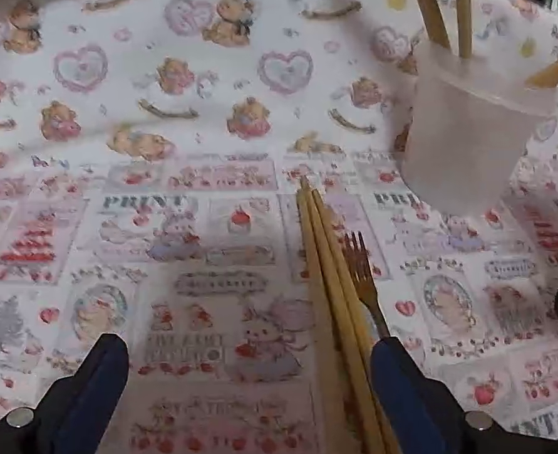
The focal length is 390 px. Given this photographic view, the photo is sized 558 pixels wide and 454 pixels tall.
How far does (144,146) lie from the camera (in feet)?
0.837

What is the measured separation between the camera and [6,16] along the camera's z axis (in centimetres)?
16.5

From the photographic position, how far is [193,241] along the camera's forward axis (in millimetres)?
205

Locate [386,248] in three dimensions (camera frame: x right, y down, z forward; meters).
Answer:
(0.061, 0.012, 0.212)

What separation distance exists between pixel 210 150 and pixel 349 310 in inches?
6.19

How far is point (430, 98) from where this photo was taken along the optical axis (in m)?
0.205

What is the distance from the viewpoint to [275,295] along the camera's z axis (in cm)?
18.2

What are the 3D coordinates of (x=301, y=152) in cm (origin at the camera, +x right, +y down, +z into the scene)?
(1.7, -5.6, 28.2)

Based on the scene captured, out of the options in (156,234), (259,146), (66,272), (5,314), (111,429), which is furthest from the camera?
(259,146)

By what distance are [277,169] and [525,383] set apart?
20.2 cm

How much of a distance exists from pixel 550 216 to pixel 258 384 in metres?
0.261

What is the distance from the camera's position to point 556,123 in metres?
0.298

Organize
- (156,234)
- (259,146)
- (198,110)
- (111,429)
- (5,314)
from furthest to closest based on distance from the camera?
(259,146)
(198,110)
(156,234)
(5,314)
(111,429)

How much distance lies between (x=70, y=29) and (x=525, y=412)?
0.317 m

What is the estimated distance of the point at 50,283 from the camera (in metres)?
0.173

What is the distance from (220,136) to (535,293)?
0.232 m

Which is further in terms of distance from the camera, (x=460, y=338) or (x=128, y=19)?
(x=128, y=19)

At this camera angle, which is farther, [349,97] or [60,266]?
[349,97]

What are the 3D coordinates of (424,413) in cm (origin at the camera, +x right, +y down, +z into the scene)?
(3.4, 4.2, 7.6)

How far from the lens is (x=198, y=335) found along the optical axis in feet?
0.528

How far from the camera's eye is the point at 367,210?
0.777 ft

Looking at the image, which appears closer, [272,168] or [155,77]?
[155,77]

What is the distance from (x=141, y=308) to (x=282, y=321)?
6.6cm
